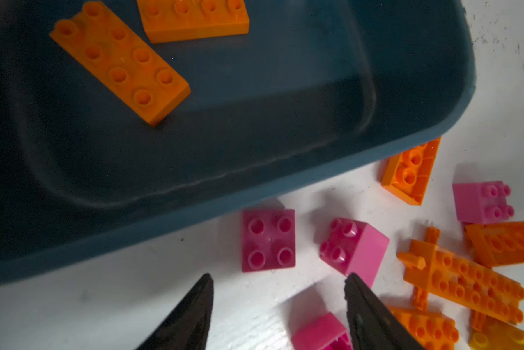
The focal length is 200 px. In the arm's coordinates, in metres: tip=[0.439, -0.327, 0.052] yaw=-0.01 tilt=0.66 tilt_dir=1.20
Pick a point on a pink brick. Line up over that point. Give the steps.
Pink brick: at (480, 198)
Spot straight below the gripper: (268, 272)
Error right in the image ≈ 0.176 m
Error up in the image ≈ 0.039 m
Image right, in the arm's axes = (cos(yaw), sin(yaw)) = (cos(-0.01), sin(-0.01)) = (1.000, -0.010)
Image up, in the arm's axes = (-sin(yaw), cos(yaw)) = (0.010, 1.000)
Move = error right × image right + error up × image up = 0.176 × (1.000, -0.010) + 0.039 × (0.010, 1.000) = (0.176, 0.037) m
Goal = tip + move = (0.439, -0.327) + (0.176, 0.037) = (0.615, -0.290) m
Distance to move = √(0.176² + 0.037²) = 0.180 m
Lined up already (within 0.02 m)? 0.180 ≥ 0.02, so no
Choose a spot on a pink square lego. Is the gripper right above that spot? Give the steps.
Pink square lego: at (268, 226)
Spot straight below the gripper: (268, 272)
Error right in the image ≈ 0.000 m
Error up in the image ≈ 0.024 m
Image right, in the arm's axes = (cos(yaw), sin(yaw)) = (cos(-0.01), sin(-0.01)) = (1.000, -0.010)
Image up, in the arm's axes = (-sin(yaw), cos(yaw)) = (0.010, 1.000)
Move = error right × image right + error up × image up = 0.000 × (1.000, -0.010) + 0.024 × (0.010, 1.000) = (0.000, 0.024) m
Goal = tip + move = (0.439, -0.327) + (0.000, 0.024) = (0.439, -0.303) m
Distance to move = √(0.000² + 0.024²) = 0.024 m
Lined up (within 0.02 m)? 0.024 ≥ 0.02, so no
